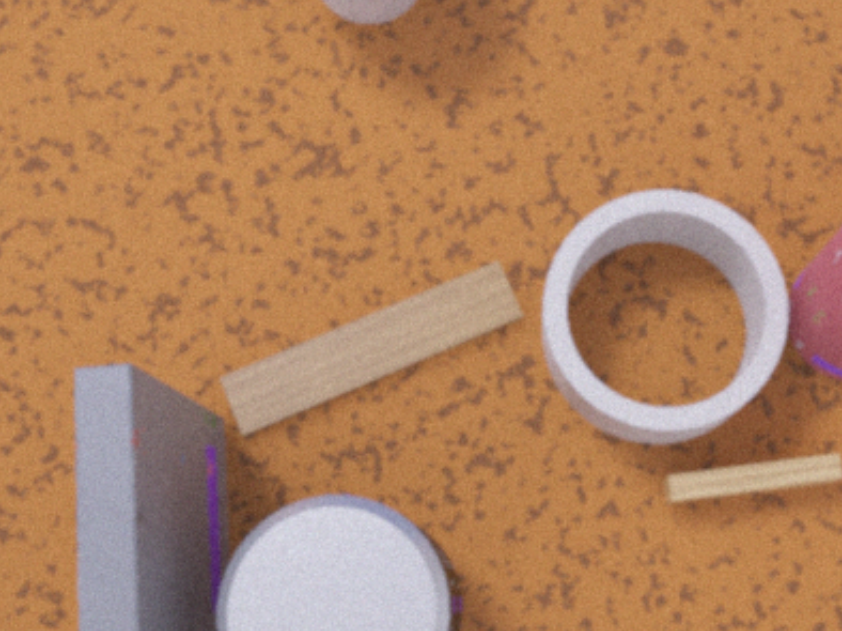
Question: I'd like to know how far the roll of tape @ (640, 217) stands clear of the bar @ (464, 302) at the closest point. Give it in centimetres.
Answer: 0.8 cm

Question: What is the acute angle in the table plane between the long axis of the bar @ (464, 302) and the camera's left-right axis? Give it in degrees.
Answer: 23 deg

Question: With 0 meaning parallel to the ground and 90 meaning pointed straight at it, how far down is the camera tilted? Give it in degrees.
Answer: 78 deg

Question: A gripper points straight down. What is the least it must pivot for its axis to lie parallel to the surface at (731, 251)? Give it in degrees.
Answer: 1 deg

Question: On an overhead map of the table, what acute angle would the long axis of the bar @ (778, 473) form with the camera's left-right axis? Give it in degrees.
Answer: 6 deg

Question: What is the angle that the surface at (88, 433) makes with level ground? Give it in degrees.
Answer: 2 deg

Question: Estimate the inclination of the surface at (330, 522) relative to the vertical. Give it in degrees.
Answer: 90 deg

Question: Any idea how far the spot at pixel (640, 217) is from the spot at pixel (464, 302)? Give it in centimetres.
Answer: 8.3 cm

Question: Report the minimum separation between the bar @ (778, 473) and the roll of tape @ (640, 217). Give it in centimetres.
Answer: 1.4 cm

